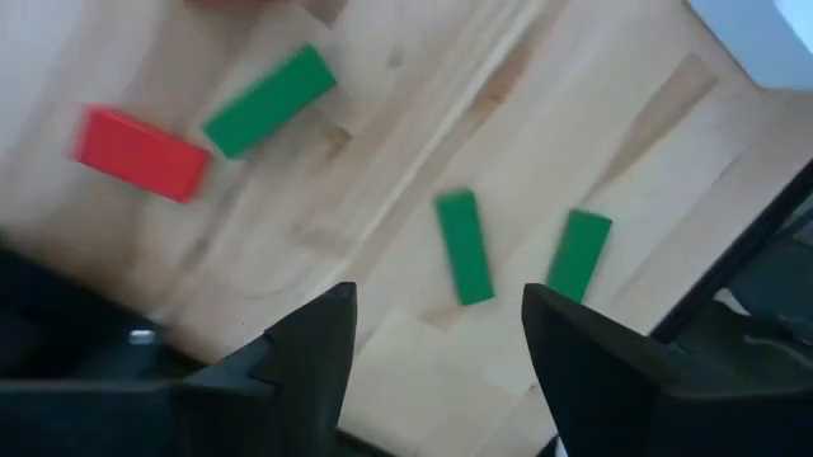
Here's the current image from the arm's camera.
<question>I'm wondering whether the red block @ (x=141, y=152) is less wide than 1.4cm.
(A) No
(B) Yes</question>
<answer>(A) No</answer>
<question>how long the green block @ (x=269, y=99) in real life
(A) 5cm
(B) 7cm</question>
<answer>(B) 7cm</answer>
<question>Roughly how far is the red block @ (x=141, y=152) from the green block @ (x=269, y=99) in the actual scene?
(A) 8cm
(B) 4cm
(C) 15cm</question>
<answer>(A) 8cm</answer>
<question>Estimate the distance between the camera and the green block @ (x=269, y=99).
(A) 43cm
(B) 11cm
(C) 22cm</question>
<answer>(C) 22cm</answer>
